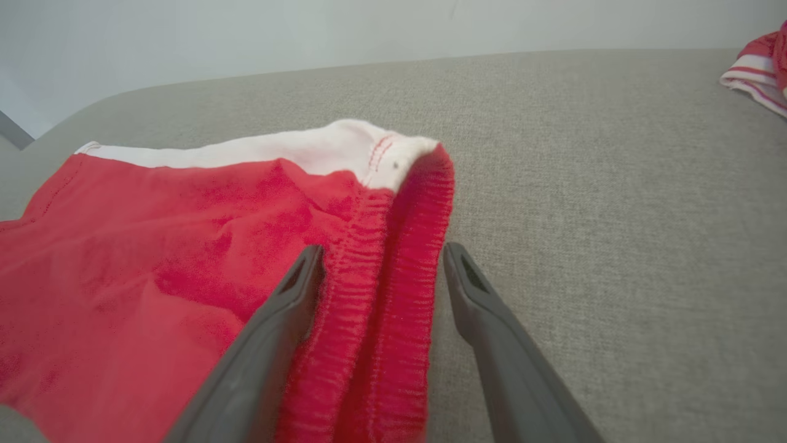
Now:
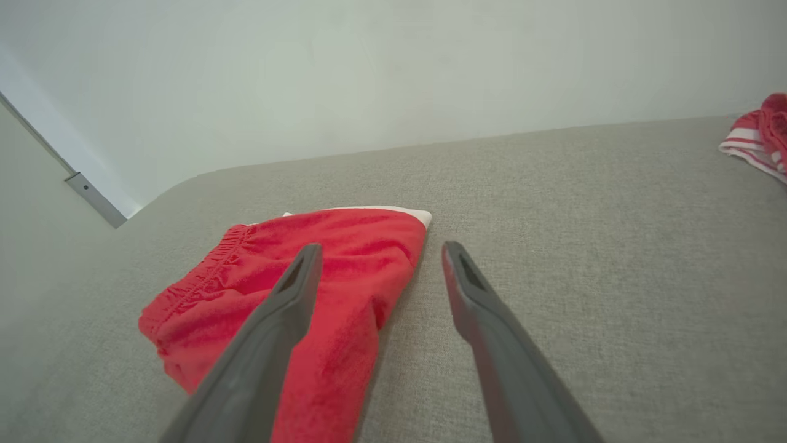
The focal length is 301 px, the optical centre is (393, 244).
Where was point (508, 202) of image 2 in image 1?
[462, 131]
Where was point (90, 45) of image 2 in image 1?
out of view
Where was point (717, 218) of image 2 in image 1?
[713, 162]
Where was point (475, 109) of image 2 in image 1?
[444, 27]
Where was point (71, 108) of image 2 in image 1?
out of view
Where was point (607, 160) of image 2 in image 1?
[588, 87]
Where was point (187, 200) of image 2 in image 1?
[84, 123]
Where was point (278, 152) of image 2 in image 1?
[213, 72]
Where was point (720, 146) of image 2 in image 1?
[722, 77]
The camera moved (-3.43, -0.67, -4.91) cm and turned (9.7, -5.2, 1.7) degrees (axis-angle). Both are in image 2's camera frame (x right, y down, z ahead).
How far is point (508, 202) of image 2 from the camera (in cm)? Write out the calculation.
In image 1: (462, 131)
Lens distortion: small
Corrected for the turn = (462, 131) rotated by (-9.7, 5.2, -1.7) degrees = (485, 182)
Disparity in x = 485 − 508 = -23 px
Pixels from centre = 485 − 393 = 92 px
Depth = (focal length × move right − pixels from centre × move ahead) ÷ disparity = (301 × (-3.43) − 92 × (-4.91)) ÷ (-23) = (-1032.43 − (-451.72)) ÷ (-23) = -580.71 ÷ (-23) = 25.2 cm
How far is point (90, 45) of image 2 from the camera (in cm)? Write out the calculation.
In image 1: out of view, so can't triangulate
Depth by eye ≈ 63.0 cm
